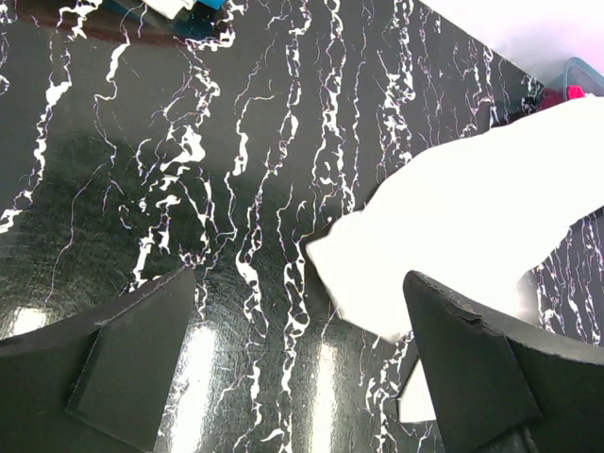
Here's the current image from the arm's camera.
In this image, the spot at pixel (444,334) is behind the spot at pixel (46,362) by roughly 0.044 metres.
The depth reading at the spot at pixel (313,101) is 0.468 metres.
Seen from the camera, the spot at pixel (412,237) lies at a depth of 0.481 metres.
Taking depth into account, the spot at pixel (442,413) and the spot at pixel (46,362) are 0.104 metres apart.
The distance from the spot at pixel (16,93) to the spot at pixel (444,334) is 0.384 metres.
